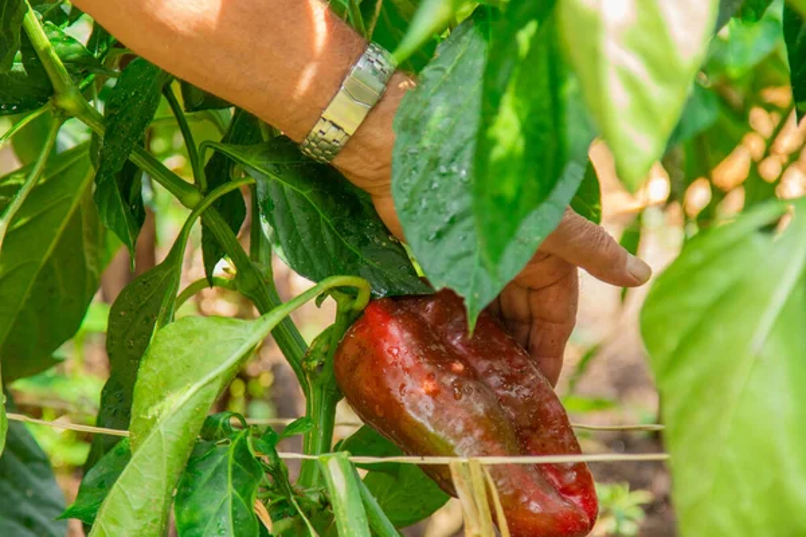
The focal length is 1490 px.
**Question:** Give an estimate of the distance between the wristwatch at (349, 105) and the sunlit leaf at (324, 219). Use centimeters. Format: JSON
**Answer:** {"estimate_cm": 6.7}

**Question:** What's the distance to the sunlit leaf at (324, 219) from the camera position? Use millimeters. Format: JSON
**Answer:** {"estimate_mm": 738}

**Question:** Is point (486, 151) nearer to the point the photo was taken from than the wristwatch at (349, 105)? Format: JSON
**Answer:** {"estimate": true}

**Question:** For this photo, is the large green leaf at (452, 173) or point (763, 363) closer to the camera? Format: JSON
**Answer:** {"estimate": "point (763, 363)"}

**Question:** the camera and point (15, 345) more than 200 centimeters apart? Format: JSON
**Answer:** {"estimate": false}

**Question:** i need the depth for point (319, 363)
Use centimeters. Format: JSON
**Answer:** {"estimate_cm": 75.3}

